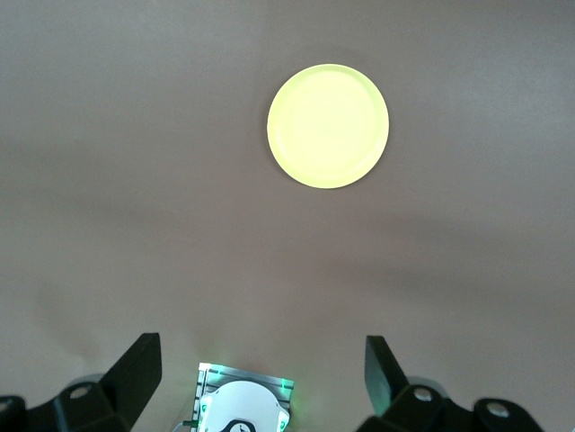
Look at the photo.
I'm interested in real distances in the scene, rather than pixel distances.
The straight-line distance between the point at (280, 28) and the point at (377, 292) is 46cm.
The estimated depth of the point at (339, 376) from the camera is 69cm.
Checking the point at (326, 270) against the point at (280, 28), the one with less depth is the point at (280, 28).
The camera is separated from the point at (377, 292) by 63cm.
